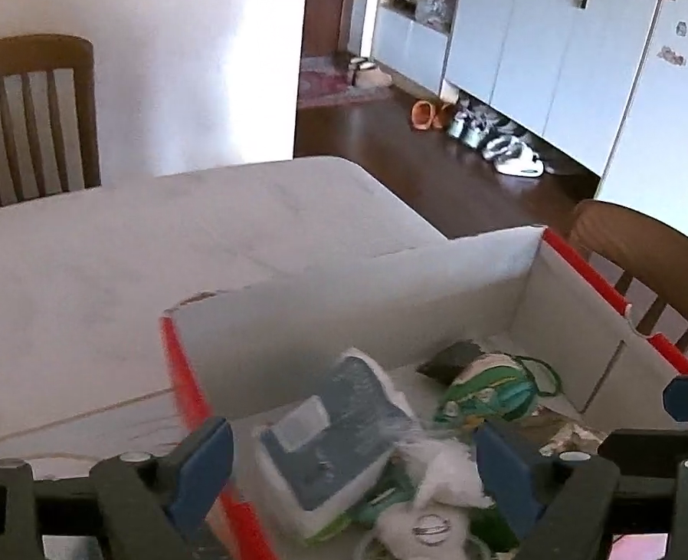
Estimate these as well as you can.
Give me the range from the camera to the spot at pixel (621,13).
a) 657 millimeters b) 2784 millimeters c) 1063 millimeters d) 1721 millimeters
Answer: d) 1721 millimeters
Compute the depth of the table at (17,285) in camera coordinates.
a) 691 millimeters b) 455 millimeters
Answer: b) 455 millimeters
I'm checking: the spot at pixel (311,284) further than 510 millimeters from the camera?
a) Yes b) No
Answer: b) No
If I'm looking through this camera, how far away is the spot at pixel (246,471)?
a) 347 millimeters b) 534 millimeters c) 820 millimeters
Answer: a) 347 millimeters
